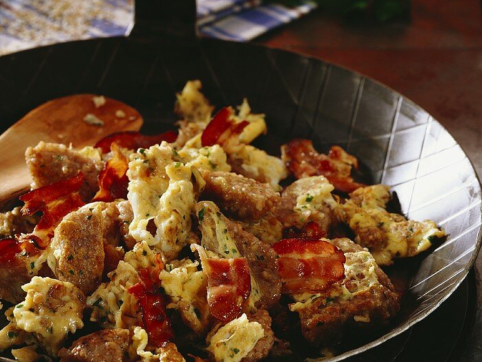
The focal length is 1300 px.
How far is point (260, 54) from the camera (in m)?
0.63
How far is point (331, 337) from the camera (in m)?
0.48
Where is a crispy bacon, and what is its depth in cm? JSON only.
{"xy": [153, 303], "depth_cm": 47.9}
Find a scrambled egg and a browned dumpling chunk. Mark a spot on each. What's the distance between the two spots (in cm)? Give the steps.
Scrambled egg: at (160, 199), depth ~ 50.3 cm
Browned dumpling chunk: at (240, 194), depth ~ 51.2 cm
Difference across the image ~ 3.2 cm
Depth difference = 51.2 - 50.3 = 0.9 cm
Total distance = sqrt(difference across the image**2 + depth difference**2) = sqrt(3.2**2 + 0.9**2) = 3.3 cm
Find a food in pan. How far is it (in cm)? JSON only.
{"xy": [192, 252], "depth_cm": 50.1}
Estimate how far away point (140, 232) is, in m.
0.50
